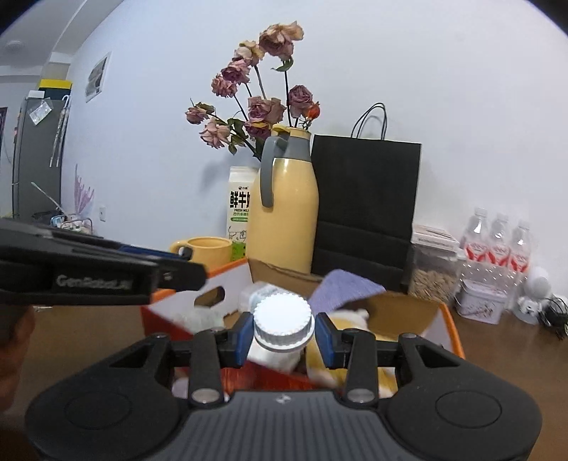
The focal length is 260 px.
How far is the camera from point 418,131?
53.3cm

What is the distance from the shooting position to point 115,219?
1261mm

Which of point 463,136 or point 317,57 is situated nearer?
point 463,136

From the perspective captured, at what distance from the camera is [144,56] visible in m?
0.95

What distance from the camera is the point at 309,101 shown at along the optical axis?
474 mm

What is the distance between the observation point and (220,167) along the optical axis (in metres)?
0.83

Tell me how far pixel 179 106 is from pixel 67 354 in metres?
0.99

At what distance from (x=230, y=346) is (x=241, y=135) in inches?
25.17

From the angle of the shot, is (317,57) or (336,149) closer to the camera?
(336,149)

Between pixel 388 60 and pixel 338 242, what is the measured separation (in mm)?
512

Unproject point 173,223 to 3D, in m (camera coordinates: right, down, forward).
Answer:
(-0.450, -0.133, 1.003)

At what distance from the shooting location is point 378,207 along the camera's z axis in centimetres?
52.0

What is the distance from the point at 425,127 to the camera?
52.1cm

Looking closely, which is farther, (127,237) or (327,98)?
(127,237)

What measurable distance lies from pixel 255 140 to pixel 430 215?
47.2 cm

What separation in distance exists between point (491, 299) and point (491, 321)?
5.1 centimetres

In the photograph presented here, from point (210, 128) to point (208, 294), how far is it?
397 mm

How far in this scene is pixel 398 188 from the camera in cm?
48.7

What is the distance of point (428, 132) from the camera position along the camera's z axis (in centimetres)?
52.2

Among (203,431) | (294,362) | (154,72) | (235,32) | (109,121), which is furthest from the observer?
(109,121)

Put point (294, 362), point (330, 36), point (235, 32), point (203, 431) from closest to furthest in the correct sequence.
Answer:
point (203, 431) → point (294, 362) → point (330, 36) → point (235, 32)

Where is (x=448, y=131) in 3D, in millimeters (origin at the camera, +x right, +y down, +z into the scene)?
(397, -301, 496)

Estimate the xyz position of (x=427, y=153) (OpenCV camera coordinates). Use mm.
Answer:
(347, -249, 535)
